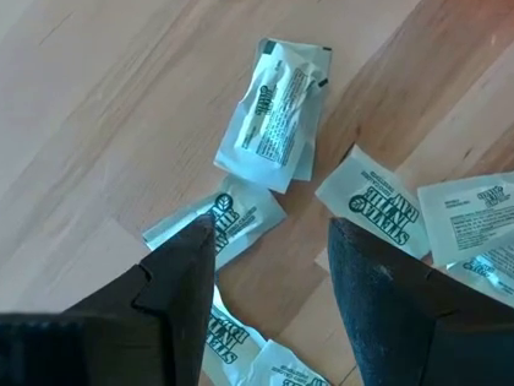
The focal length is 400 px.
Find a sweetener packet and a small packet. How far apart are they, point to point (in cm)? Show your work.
Sweetener packet: at (245, 210), depth ≈ 18.4 cm
Small packet: at (481, 208), depth ≈ 17.6 cm
Offset in the image plane ≈ 10.5 cm
Depth offset = 18.4 - 17.6 = 0.8 cm
Straight-line distance = √(offset in the image plane² + depth offset²) = √(10.5² + 0.8²) = 10.5 cm
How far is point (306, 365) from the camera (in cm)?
19.4
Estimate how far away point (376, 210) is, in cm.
18.2
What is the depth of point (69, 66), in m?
0.185
